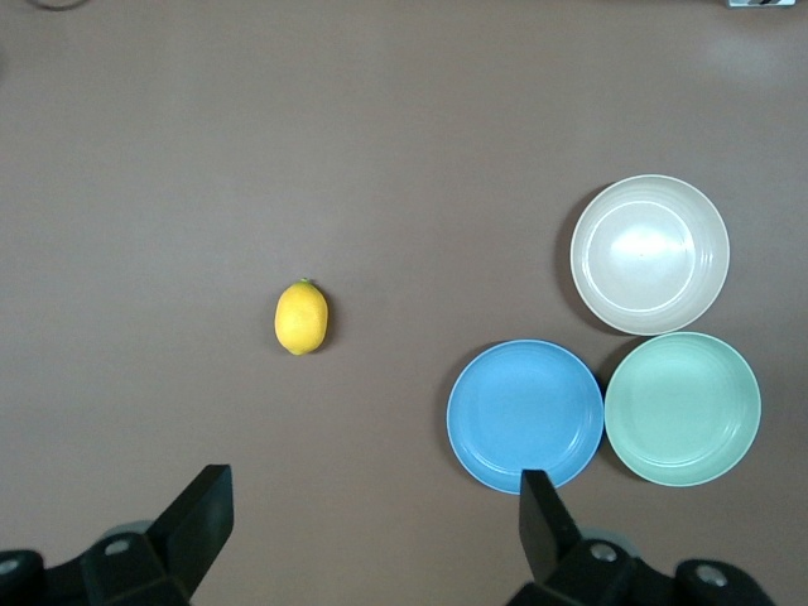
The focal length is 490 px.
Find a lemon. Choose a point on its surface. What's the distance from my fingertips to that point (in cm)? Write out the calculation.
Where the fingertips would meet: pixel (377, 493), depth ≈ 16.4 cm
Lemon: pixel (301, 314), depth ≈ 56.7 cm
Ahead = object depth − fingertip depth = 56.7 − 16.4 = 40.3 cm
Right of the fingertips ≈ -11.3 cm
Down from the fingertips ≈ -5.5 cm
Straight-line distance = √(ahead² + right² + down²) = √(40.3² + (-11.3)² + (-5.5)²) = 42.2 cm
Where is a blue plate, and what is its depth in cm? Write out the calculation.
Pixel: (525, 403)
Edge pixels: (447, 416), (602, 416)
Apparent size = 602 − 447 = 155 px
Physical size ≈ 19.7 cm
Distance = focal length × physical size / apparent size = 490 × 19.7 / 155 = 62.3 cm
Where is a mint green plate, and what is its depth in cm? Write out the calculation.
Pixel: (683, 394)
Edge pixels: (605, 409), (760, 409)
Apparent size = 760 − 605 = 155 px
Physical size ≈ 19.4 cm
Distance = focal length × physical size / apparent size = 490 × 19.4 / 155 = 61.3 cm
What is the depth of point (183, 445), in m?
0.643
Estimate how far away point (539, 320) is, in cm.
63.1
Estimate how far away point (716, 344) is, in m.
0.610
